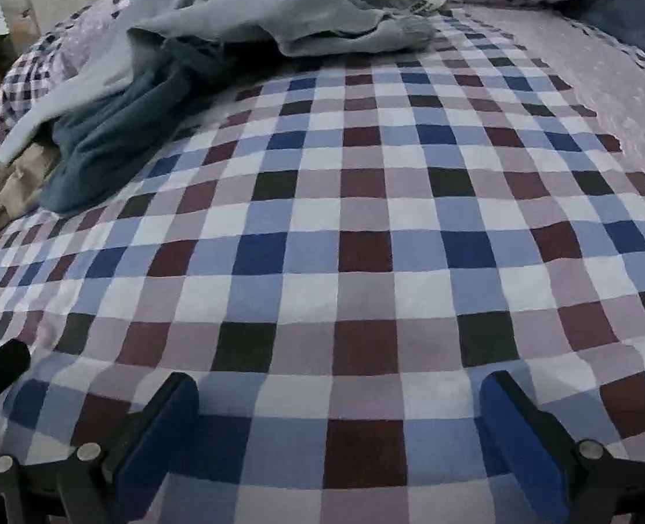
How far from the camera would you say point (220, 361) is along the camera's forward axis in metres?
0.136

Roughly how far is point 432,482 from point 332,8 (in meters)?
0.359

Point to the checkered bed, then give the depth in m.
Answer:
(377, 277), 0.152 m

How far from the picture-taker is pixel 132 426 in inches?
3.18

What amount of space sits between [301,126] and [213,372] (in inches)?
7.10

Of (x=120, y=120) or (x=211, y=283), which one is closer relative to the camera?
(x=211, y=283)

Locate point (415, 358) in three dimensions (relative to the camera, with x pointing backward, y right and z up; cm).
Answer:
(-12.5, 3.4, -3.5)

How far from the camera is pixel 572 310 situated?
124mm

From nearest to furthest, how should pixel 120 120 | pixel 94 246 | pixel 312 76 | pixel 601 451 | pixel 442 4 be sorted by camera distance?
pixel 601 451 < pixel 94 246 < pixel 120 120 < pixel 312 76 < pixel 442 4

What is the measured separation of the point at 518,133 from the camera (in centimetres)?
21.3

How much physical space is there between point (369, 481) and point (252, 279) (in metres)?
0.100

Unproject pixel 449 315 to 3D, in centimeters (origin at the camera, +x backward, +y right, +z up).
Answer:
(-13.5, 5.1, -2.1)

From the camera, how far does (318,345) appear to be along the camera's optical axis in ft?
0.442

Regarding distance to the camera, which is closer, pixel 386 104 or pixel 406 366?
pixel 406 366

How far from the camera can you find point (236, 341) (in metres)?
0.141

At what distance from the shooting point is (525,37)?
0.350 metres

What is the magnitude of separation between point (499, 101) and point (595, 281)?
179 millimetres

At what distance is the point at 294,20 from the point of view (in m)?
0.263
